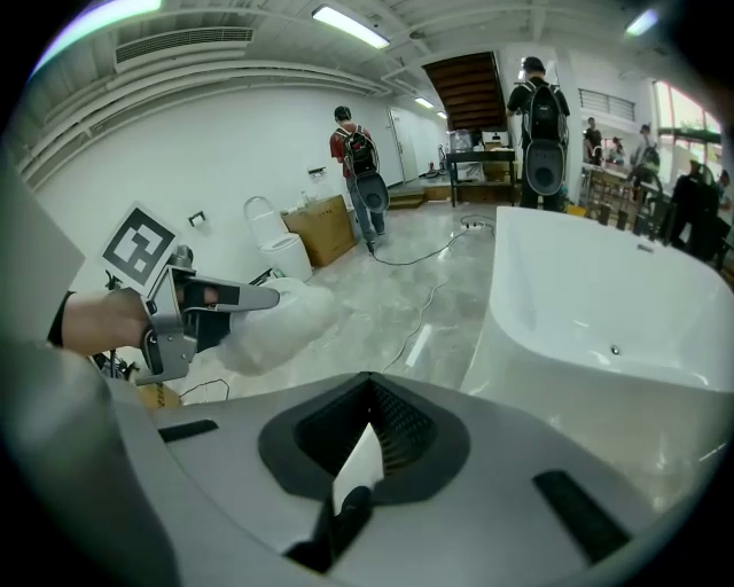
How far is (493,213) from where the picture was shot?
1.980 m

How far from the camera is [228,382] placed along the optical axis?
2.928 feet

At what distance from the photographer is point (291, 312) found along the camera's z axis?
0.205m

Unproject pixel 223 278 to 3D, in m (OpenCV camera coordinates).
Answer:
(-1.684, -0.138, 1.648)

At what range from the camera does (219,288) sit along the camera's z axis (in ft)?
0.452

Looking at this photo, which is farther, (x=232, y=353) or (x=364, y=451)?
(x=364, y=451)

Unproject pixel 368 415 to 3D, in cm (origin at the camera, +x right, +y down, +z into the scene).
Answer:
(0.0, 8.3, 9.9)

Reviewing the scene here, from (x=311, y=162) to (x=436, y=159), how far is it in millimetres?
5280

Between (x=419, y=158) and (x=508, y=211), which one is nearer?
(x=508, y=211)

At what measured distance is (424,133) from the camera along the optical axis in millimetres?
4405

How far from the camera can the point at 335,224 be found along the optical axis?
1.821 m

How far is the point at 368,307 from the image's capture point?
45.88 inches

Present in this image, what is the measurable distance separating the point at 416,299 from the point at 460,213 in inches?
74.10

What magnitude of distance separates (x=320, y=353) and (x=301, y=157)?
101.58 inches

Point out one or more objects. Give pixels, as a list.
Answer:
- bathtub (540, 308)

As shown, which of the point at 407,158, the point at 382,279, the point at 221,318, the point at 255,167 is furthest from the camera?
the point at 407,158

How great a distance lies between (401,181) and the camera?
13.466 feet

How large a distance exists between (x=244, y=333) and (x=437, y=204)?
3.398m
